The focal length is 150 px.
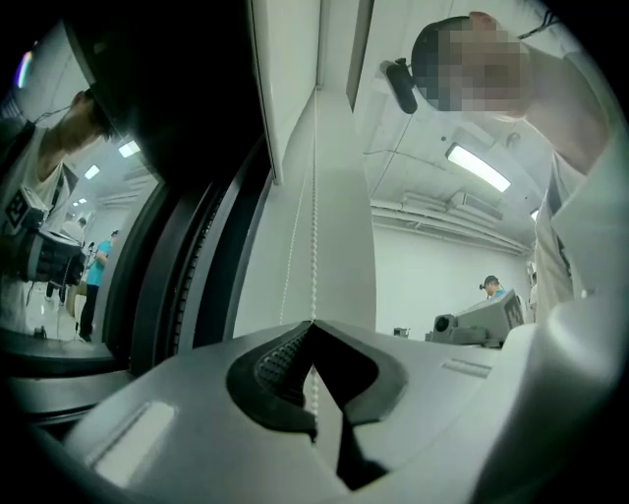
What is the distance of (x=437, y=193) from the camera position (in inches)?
69.39

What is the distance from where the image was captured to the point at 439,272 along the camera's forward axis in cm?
205.4

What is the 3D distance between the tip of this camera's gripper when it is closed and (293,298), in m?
0.130

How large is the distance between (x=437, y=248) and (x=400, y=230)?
83.6 centimetres

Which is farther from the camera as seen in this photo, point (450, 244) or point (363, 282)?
point (450, 244)

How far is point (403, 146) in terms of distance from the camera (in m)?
1.298

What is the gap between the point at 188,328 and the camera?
0.151 metres

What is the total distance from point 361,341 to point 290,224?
24.4 centimetres

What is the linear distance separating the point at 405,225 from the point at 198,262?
105.94 inches

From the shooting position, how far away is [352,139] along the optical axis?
407 millimetres

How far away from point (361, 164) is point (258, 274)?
0.367 m

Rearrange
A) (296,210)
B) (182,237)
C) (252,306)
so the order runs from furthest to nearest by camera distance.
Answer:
(296,210)
(252,306)
(182,237)

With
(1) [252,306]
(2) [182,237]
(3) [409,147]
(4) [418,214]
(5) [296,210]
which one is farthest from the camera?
(4) [418,214]

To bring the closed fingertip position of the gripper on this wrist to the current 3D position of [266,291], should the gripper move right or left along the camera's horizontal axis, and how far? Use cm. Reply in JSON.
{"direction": "left", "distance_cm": 8.4}

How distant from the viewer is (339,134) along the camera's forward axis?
1.371ft

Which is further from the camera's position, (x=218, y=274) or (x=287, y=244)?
(x=287, y=244)

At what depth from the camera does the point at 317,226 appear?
283 millimetres

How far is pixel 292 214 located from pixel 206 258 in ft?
0.576

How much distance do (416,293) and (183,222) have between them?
257.7 centimetres

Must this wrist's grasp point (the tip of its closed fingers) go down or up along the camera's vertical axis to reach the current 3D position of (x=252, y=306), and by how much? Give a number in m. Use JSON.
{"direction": "down", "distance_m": 0.039}

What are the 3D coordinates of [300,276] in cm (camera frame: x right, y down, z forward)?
(-2.1, 4.4, 24.6)

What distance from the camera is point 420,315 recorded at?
5.974 feet

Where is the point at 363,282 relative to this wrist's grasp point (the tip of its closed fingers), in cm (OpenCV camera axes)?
(7.8, 0.1, 13.1)

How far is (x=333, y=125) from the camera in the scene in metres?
0.445

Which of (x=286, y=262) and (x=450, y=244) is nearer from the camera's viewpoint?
(x=286, y=262)

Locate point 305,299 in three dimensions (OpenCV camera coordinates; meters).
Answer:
(-0.012, 0.080, 0.232)

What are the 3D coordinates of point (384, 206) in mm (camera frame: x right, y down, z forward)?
(925, -565, 1751)
